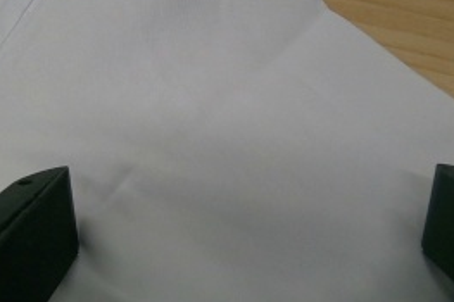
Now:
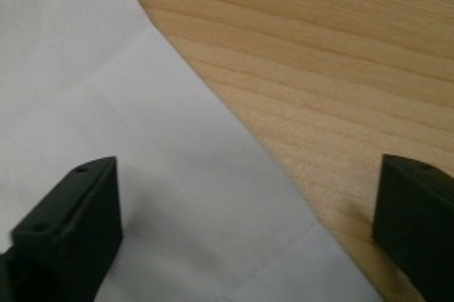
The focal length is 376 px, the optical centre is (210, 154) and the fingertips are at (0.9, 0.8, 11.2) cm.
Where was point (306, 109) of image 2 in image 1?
out of view
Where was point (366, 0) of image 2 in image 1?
out of view
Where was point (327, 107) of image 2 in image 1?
out of view
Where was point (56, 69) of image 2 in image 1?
[244, 51]
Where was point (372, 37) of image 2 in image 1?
out of view
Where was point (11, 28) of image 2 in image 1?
[189, 9]
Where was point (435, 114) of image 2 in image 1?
out of view
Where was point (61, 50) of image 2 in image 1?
[244, 32]
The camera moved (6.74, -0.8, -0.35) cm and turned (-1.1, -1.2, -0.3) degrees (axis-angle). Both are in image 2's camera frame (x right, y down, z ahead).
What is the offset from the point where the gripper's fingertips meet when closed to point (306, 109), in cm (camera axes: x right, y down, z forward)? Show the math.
In image 1: out of view, so can't triangulate
Depth by eye: about 12.2 cm
Right of the camera = (x - centre x) * depth / focal length = (306 - 210) * 12.2 / 376 = 3.1 cm
Down from the camera = (y - centre y) * depth / focal length = (109 - 154) * 12.2 / 376 = -1.5 cm
Offset = (right, down, depth) - fingertips = (3.1, -1.5, 12.2) - (0.9, 0.8, 11.2) = (2.2, -2.3, 1.0) cm
If I closed now, would that point be between the fingertips? no
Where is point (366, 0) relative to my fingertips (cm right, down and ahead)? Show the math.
In image 1: out of view, so can't triangulate
Depth by eye: about 14.2 cm
Right of the camera = (x - centre x) * depth / focal length = (366 - 210) * 14.2 / 376 = 5.9 cm
Down from the camera = (y - centre y) * depth / focal length = (0 - 154) * 14.2 / 376 = -5.8 cm
Offset = (right, down, depth) - fingertips = (5.9, -5.8, 14.2) - (0.9, 0.8, 11.2) = (5.0, -6.6, 3.0) cm
If I closed now, would that point be between the fingertips? no
